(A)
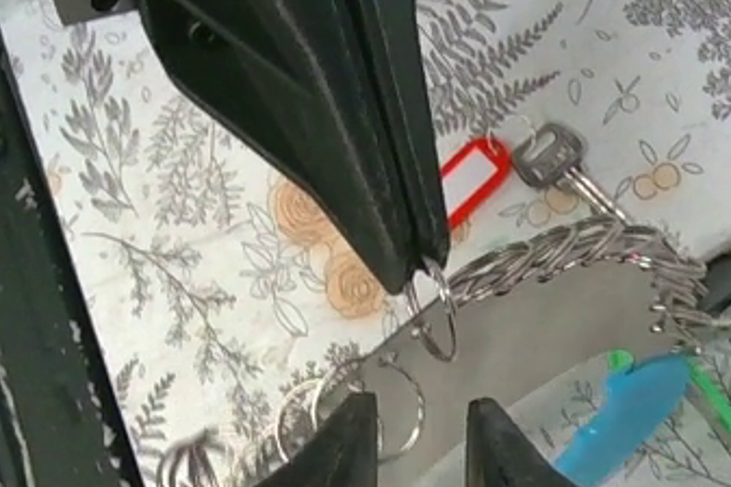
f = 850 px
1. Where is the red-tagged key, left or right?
Right.
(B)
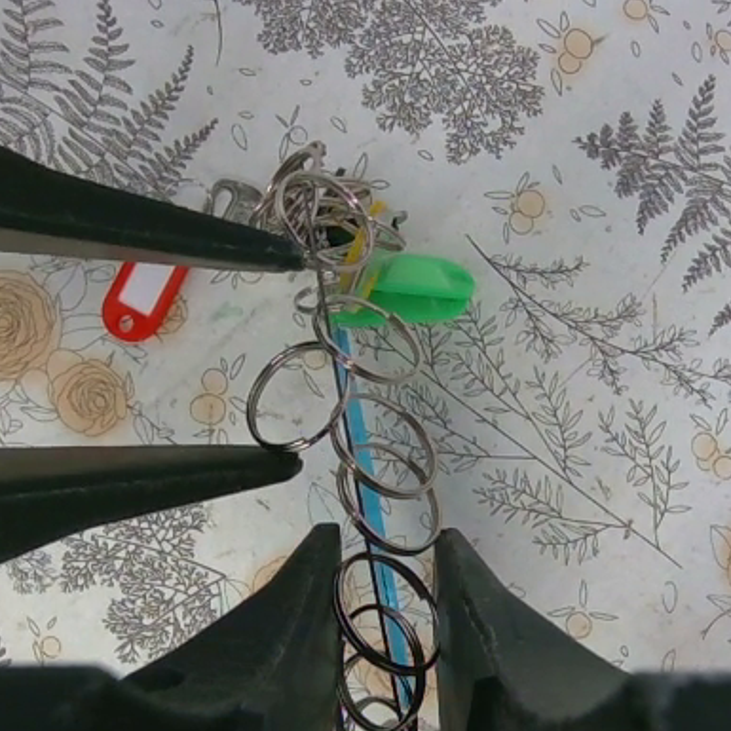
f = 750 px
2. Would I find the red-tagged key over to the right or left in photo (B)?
Left.
